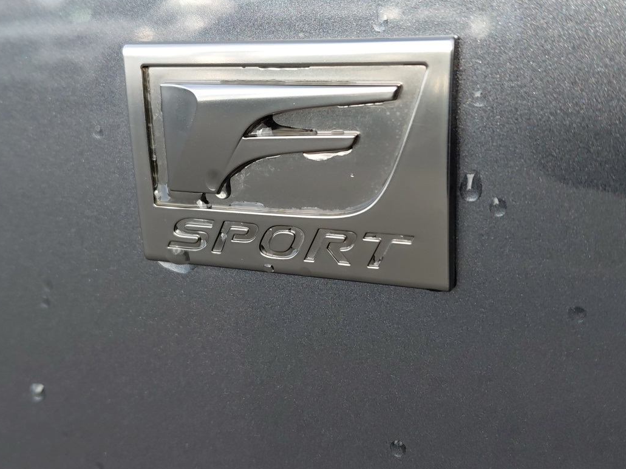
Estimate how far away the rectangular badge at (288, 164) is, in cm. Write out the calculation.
Edge pixels: (134, 164), (450, 164)
Real span ≈ 6.3 cm
Span in pixels = 450 - 134 = 316 px
Focal length ≈ 700 px
Depth = focal length * real span / span in pixels = 700 * 6.3 / 316 = 14.0 cm
